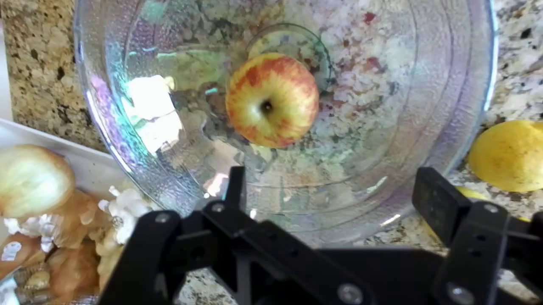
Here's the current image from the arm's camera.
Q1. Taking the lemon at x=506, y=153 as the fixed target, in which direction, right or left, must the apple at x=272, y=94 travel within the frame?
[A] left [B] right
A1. B

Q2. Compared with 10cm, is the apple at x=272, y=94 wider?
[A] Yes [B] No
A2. B

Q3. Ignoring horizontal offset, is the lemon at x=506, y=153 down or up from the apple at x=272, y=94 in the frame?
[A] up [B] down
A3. B

